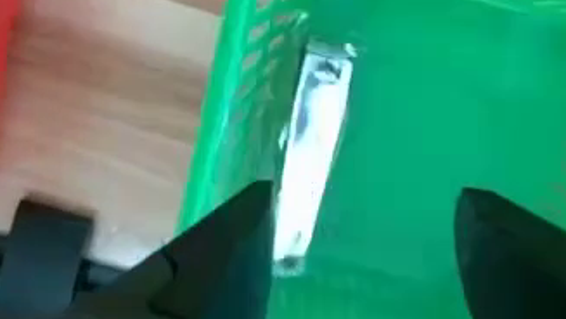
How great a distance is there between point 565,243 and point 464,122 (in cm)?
10.3

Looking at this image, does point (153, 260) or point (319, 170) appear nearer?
point (153, 260)

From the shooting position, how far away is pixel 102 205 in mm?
197

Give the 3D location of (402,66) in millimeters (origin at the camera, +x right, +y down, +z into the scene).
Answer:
(37, -28, 168)

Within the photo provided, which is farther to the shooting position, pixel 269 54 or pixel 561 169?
pixel 561 169

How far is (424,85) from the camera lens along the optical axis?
17.0 centimetres

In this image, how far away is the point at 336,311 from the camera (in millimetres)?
201

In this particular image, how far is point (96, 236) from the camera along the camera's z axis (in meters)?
0.203

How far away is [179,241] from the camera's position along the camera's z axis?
0.079 m

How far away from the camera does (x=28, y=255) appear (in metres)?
0.203

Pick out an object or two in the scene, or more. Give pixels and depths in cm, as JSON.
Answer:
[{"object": "silvery sachet", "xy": [315, 141], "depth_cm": 17.1}]

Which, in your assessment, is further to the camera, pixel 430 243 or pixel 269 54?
pixel 430 243

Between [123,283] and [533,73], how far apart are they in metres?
0.142

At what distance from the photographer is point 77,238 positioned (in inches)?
7.84

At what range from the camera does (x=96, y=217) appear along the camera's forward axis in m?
0.199

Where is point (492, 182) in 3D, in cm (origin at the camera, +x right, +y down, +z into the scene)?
(6.9, 0.8, 18.2)

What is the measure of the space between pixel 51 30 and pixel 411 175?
4.81 inches

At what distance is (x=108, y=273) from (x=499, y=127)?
0.473 feet
